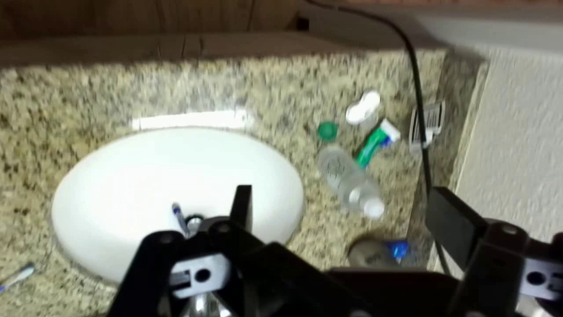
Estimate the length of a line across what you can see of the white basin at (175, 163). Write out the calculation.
True span ≈ 40.7 cm
Edge pixels: (52, 225), (296, 169)
Span in the image = √((296 - 52)² + (225 - 169)²) = 250 px
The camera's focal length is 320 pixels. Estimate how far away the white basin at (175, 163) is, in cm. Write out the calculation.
Depth = focal length · true span / span in the image = 320 · 40.7 / 250 = 52.1 cm
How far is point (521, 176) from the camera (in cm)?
50.4
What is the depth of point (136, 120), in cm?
47.7
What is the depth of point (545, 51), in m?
0.448
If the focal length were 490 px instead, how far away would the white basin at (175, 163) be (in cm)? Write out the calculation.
Depth = focal length · true span / span in the image = 490 · 40.7 / 250 = 79.8 cm
